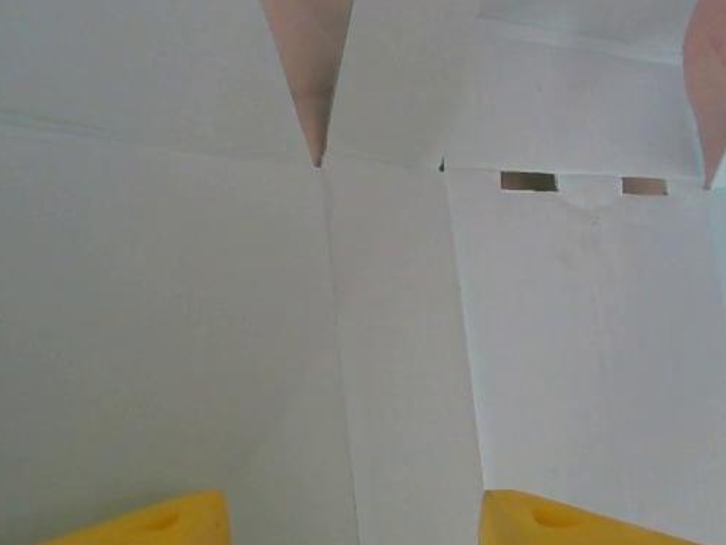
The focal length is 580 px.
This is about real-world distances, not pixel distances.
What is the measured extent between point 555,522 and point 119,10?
11.2cm

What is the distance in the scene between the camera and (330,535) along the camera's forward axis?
111 mm

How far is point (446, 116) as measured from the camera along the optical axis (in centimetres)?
14.9

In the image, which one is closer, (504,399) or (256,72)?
(256,72)

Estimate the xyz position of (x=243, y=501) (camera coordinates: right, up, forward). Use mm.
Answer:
(-22, -42, 101)

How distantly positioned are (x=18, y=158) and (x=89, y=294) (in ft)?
0.078

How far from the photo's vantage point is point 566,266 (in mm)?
174

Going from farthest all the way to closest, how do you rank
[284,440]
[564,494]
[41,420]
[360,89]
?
[564,494], [360,89], [284,440], [41,420]

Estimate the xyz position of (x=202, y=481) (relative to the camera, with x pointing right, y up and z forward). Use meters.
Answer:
(-0.028, -0.036, 0.097)

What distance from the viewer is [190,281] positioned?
103mm

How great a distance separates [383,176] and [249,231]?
0.132 feet

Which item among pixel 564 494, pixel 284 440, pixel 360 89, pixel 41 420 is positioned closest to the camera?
pixel 41 420

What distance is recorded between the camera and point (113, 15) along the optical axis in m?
0.104

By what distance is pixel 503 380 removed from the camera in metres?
0.151

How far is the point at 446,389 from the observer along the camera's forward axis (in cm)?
13.8

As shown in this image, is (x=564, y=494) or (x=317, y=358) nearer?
(x=317, y=358)

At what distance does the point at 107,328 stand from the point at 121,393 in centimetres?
1.1

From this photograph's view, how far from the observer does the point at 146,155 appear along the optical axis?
0.337 feet

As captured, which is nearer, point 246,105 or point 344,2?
point 246,105

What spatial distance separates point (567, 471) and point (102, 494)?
0.122 meters

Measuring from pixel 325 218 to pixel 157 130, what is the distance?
38 millimetres

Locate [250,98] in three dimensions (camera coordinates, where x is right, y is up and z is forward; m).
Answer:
(-0.023, 0.035, 0.119)

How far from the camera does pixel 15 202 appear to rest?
88mm
